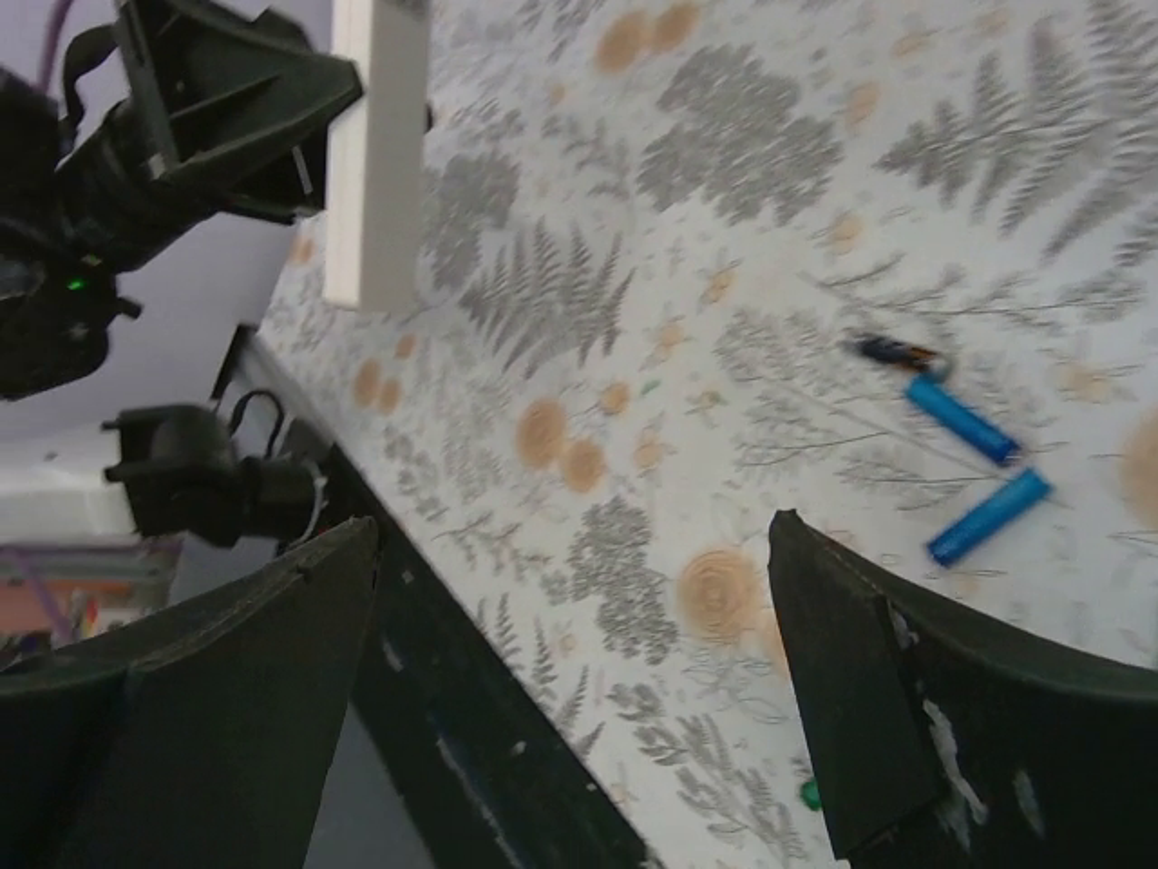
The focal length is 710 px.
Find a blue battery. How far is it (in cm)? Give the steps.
Location: (1026, 487)
Opposite edges: (932, 558), (1042, 478)
Span in pixels = sqrt((1042 - 932)^2 + (558 - 478)^2) = 136 px
True span: about 4.2 cm
Depth = focal length * true span / span in pixels = 710 * 4.2 / 136 = 21.9 cm
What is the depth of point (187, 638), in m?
0.083
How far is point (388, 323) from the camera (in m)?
0.552
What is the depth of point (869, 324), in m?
0.281
